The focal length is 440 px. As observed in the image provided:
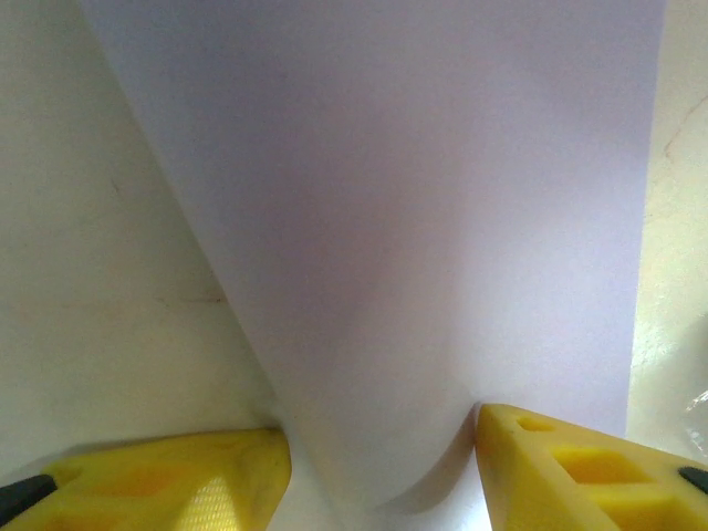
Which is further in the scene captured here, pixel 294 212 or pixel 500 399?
pixel 500 399

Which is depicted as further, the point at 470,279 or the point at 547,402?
the point at 547,402

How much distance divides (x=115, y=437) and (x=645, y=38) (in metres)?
0.12

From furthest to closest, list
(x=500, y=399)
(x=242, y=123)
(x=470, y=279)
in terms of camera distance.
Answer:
1. (x=500, y=399)
2. (x=470, y=279)
3. (x=242, y=123)

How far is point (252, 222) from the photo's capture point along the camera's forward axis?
67 mm

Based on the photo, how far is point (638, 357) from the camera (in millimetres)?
124

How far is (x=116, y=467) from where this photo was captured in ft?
0.23

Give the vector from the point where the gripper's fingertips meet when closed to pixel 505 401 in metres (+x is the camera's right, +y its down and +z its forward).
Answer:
(0.036, -0.001, 0.016)

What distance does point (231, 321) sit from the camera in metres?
0.07

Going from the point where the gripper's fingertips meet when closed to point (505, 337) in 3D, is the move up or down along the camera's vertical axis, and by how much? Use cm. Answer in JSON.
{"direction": "up", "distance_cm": 1.8}

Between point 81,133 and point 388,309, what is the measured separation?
5.6 centimetres

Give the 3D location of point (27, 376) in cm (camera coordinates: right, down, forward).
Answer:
(-4.9, 1.7, 6.4)

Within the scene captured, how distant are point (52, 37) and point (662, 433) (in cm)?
19.5

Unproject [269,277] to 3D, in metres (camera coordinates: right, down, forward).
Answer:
(-0.014, 0.002, 0.072)

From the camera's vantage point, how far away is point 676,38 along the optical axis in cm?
8.2

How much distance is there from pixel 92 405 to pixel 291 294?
0.04 metres

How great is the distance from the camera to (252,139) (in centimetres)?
6.2

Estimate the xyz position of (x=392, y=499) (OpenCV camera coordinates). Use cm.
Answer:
(1.0, 5.9, 11.0)

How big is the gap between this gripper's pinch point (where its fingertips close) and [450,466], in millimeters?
35

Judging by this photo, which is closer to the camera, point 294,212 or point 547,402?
point 294,212

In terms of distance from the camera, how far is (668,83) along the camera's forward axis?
8.6 cm

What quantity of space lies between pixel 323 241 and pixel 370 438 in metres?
0.05

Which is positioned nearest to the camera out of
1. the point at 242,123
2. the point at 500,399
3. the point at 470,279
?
the point at 242,123

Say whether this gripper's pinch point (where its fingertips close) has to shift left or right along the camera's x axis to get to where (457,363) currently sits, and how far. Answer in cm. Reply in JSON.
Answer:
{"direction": "right", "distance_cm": 2.1}

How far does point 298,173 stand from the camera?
66mm

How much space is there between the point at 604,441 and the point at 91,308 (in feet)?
0.28

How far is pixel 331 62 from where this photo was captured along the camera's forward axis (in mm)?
61
